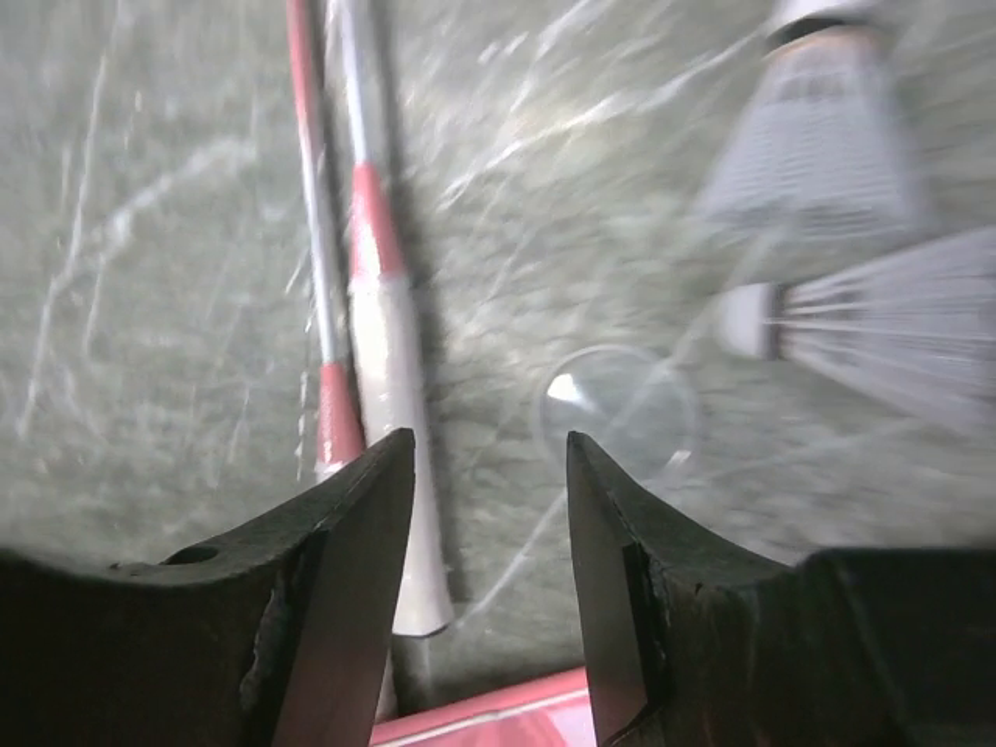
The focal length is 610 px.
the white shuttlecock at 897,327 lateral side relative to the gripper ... right
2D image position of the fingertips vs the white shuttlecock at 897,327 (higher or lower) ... lower
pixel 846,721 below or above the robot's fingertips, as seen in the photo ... below
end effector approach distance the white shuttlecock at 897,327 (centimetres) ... 6.7
